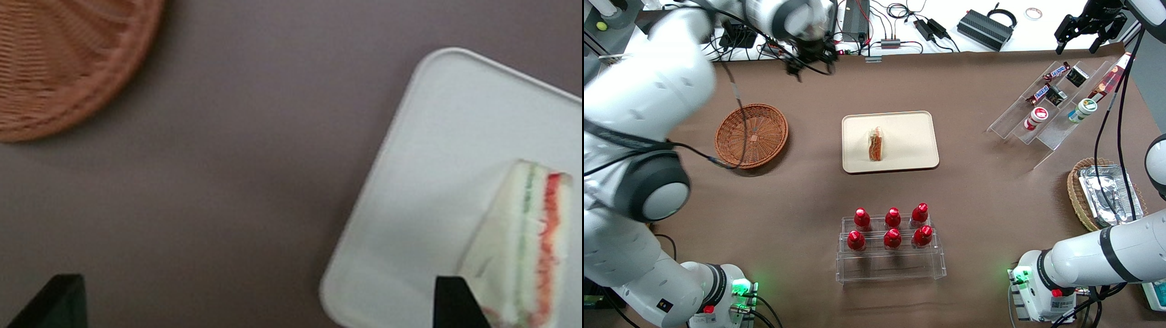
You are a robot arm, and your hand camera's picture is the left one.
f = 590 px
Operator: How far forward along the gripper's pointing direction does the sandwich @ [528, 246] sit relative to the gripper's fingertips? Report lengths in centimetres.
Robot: 31.9 cm
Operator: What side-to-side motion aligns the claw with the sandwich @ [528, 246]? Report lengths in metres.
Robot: Right: 0.200 m
